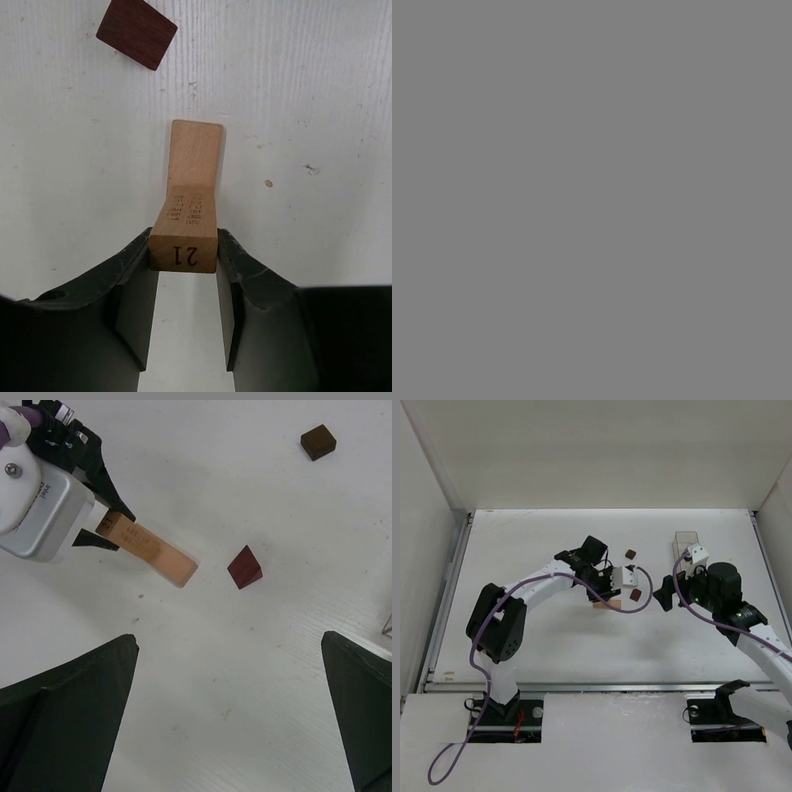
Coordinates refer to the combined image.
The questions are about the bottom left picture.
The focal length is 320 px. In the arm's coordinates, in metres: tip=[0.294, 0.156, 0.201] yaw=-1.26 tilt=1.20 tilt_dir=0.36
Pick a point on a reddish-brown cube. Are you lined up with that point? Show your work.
Reddish-brown cube: pixel (245, 566)
Going straight down, the gripper lands at: (261, 674)
Offset right in the picture ≈ -0.011 m
Offset up in the picture ≈ 0.106 m
Picture right, in the arm's axes = (cos(yaw), sin(yaw)) = (cos(-1.26), sin(-1.26)) = (0.306, -0.952)
Picture up, in the arm's axes = (-sin(yaw), cos(yaw)) = (0.952, 0.306)
Move = offset right · picture right + offset up · picture up = -0.011 · (0.306, -0.952) + 0.106 · (0.952, 0.306) = (0.098, 0.043) m
Target = tip + move = (0.294, 0.156) + (0.098, 0.043) = (0.392, 0.199) m
Distance to move = √(0.098² + 0.043²) = 0.107 m
Lined up (within 0.02 m)? 0.107 ≥ 0.02, so no
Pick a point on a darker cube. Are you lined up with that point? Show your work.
Darker cube: pixel (318, 442)
Going straight down, the gripper lands at: (261, 674)
Offset right in the picture ≈ 0.074 m
Offset up in the picture ≈ 0.250 m
Picture right, in the arm's axes = (cos(yaw), sin(yaw)) = (cos(-1.26), sin(-1.26)) = (0.306, -0.952)
Picture up, in the arm's axes = (-sin(yaw), cos(yaw)) = (0.952, 0.306)
Move = offset right · picture right + offset up · picture up = 0.074 · (0.306, -0.952) + 0.250 · (0.952, 0.306) = (0.261, 0.006) m
Target = tip + move = (0.294, 0.156) + (0.261, 0.006) = (0.555, 0.162) m
Distance to move = √(0.261² + 0.006²) = 0.261 m
Lined up (within 0.02 m)? 0.261 ≥ 0.02, so no
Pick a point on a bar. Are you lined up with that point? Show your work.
Bar: pixel (157, 555)
Going straight down, the gripper lands at: (261, 674)
Offset right in the picture ≈ -0.106 m
Offset up in the picture ≈ 0.124 m
Picture right, in the arm's axes = (cos(yaw), sin(yaw)) = (cos(-1.26), sin(-1.26)) = (0.306, -0.952)
Picture up, in the arm's axes = (-sin(yaw), cos(yaw)) = (0.952, 0.306)
Move = offset right · picture right + offset up · picture up = -0.106 · (0.306, -0.952) + 0.124 · (0.952, 0.306) = (0.086, 0.139) m
Target = tip + move = (0.294, 0.156) + (0.086, 0.139) = (0.380, 0.295) m
Distance to move = √(0.086² + 0.139²) = 0.163 m
Lined up (within 0.02 m)? 0.163 ≥ 0.02, so no
